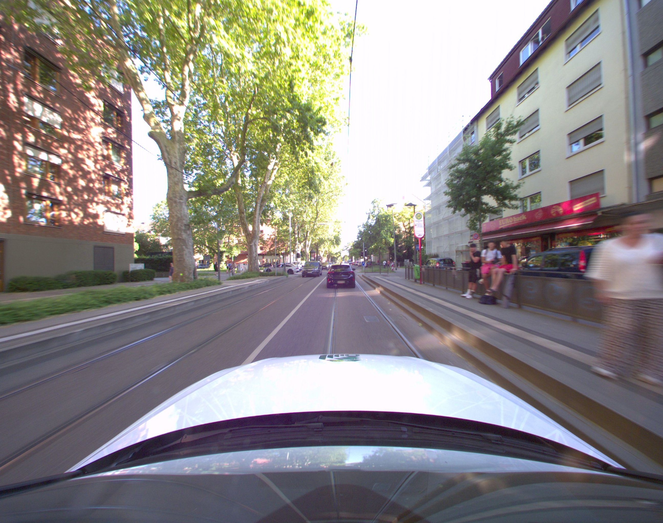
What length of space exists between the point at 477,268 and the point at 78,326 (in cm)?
1022

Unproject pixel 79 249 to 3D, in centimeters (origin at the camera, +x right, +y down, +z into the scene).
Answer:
(-1901, -77, 1839)

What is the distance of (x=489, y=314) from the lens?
5.31m

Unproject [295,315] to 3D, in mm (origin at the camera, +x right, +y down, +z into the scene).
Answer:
(-1176, 1571, 7159)

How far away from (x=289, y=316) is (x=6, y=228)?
19472mm

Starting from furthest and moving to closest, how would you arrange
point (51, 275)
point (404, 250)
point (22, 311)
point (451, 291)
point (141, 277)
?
point (404, 250), point (141, 277), point (51, 275), point (451, 291), point (22, 311)

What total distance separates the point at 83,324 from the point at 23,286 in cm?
1501

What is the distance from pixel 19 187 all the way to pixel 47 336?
18444mm

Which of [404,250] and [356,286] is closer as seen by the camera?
[356,286]

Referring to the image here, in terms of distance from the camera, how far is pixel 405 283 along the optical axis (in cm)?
1276

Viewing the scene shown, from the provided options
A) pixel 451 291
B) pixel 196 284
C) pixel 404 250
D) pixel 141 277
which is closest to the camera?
pixel 451 291

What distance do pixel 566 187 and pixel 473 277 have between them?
12713 millimetres

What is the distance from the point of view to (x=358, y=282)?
17735 mm

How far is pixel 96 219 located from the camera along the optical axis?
1978 centimetres

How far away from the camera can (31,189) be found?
1557 centimetres

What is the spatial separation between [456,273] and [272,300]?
7384mm

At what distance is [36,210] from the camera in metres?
16.3

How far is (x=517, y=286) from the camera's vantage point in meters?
6.31

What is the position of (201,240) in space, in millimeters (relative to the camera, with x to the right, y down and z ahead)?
(-7360, -1037, 13589)

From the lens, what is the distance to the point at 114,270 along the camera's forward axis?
69.9 ft

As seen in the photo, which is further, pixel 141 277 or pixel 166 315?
pixel 141 277

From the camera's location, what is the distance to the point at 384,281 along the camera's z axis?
14447mm

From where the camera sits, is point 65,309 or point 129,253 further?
point 129,253
